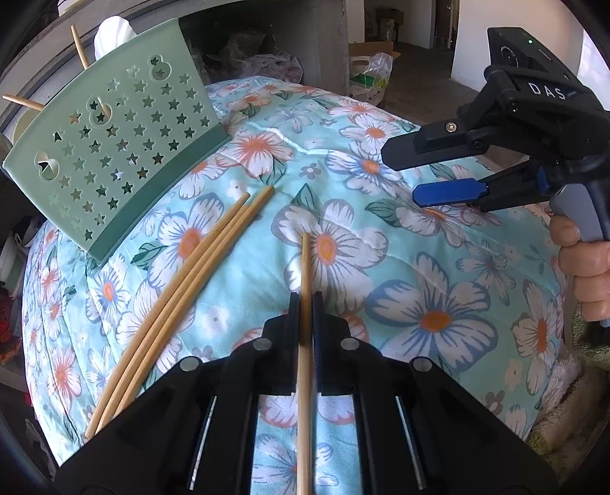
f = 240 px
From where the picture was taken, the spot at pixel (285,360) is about 7 centimetres away.
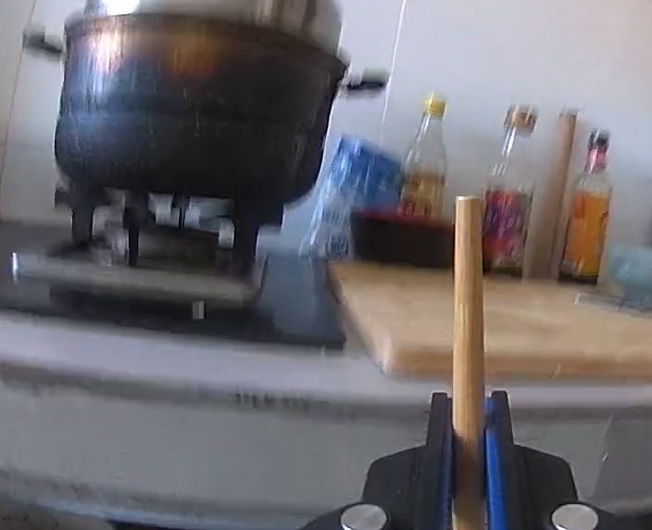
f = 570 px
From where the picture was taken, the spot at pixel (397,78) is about 78 centimetres away.
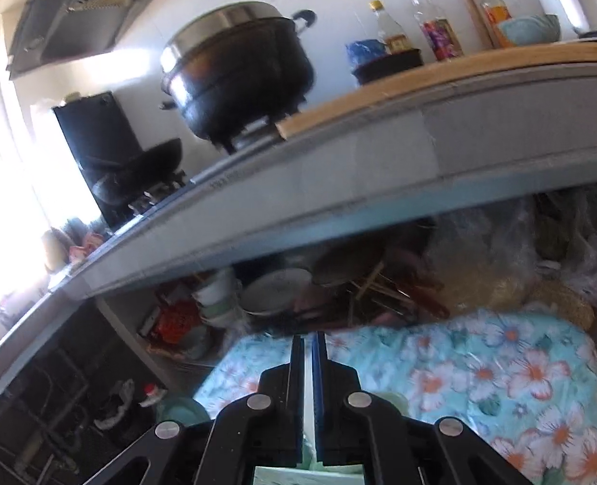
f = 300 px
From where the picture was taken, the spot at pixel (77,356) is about 97 centimetres away.
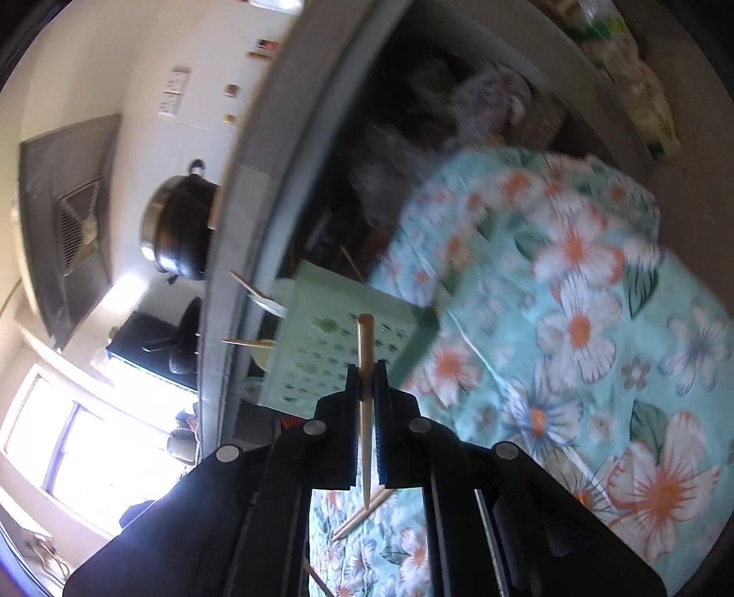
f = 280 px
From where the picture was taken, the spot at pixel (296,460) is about 7 centimetres away.
